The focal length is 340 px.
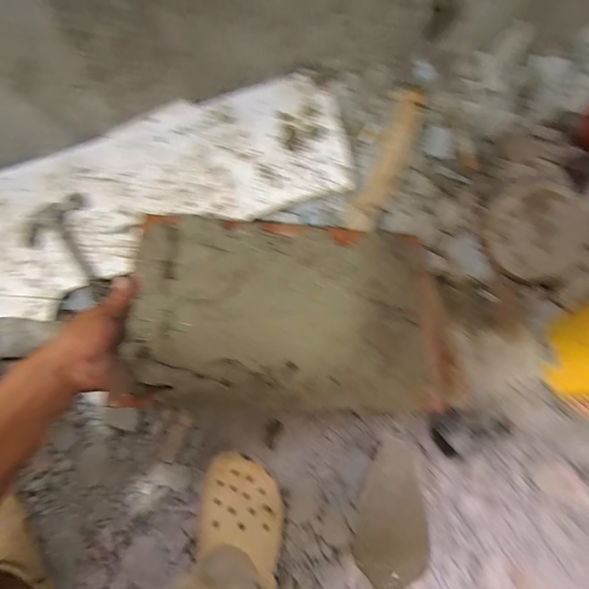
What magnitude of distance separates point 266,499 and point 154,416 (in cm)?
20.8

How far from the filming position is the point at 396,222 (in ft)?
1.741

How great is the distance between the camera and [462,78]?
0.581 meters

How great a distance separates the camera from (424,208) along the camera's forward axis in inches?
21.41

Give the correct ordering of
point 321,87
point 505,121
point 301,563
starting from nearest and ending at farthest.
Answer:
point 301,563
point 321,87
point 505,121

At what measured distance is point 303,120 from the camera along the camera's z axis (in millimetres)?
526

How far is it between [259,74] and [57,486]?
687mm

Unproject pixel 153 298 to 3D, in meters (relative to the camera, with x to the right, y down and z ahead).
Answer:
(-0.169, 0.004, 0.411)

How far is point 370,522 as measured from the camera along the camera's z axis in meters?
0.409

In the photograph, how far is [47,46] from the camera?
16.29 inches

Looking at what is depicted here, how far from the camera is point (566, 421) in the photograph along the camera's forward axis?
48.9cm

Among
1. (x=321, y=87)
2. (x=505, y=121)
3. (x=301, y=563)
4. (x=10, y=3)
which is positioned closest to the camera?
(x=10, y=3)

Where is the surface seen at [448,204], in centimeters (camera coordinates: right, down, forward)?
(24.7, -14.5, 54.9)

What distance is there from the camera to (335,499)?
19.35 inches

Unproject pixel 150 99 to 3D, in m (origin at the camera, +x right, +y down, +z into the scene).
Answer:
(-0.220, -0.298, 0.523)

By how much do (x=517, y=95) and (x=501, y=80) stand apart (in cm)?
3.8

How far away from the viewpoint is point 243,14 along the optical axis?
1.402ft

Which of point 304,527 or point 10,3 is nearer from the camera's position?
point 10,3

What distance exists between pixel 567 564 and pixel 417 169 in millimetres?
593

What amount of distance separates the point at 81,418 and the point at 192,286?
30.0 cm

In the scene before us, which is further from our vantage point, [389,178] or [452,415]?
[389,178]

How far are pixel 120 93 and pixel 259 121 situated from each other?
0.204 meters

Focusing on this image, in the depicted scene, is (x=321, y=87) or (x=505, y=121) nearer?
(x=321, y=87)
